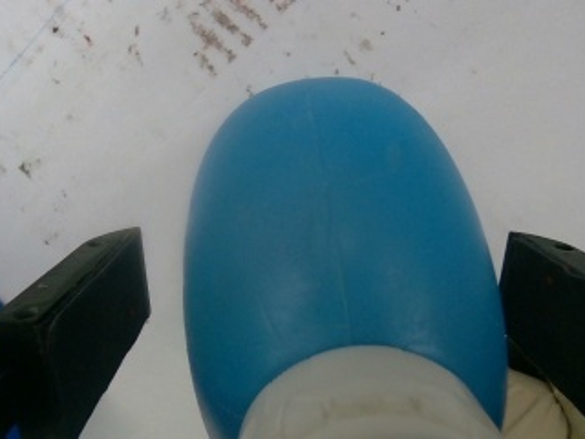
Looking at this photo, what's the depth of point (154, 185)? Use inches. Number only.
9

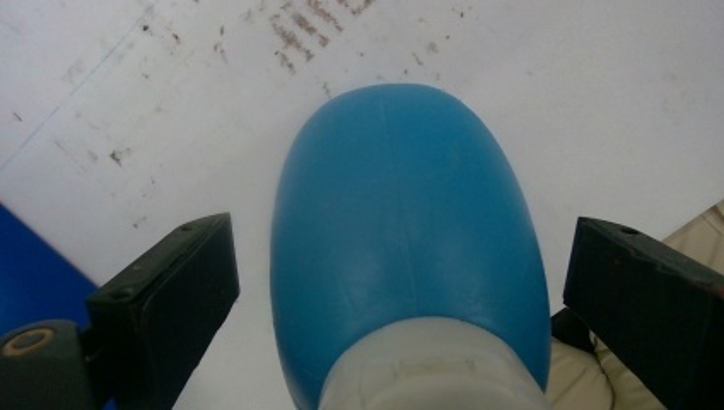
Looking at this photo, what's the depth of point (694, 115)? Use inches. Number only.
9

